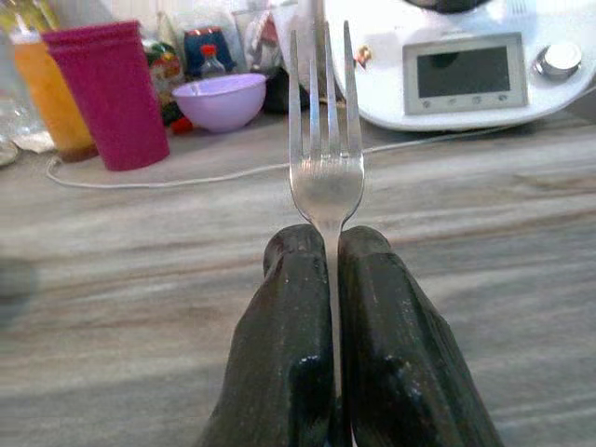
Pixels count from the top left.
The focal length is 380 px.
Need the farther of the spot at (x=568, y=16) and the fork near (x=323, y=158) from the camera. That would be the spot at (x=568, y=16).
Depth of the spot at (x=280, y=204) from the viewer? Around 31.8 cm.
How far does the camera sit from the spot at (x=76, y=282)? I'd say 25.7 cm.
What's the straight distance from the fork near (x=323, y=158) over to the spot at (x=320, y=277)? I get 5.7 cm.
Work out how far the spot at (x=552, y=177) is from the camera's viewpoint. That's 29.3 cm.
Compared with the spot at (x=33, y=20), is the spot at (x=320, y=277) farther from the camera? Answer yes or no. no
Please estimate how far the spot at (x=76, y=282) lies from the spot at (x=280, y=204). It comes to 15.9 cm.
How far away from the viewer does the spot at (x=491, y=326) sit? It's about 17.5 cm away.
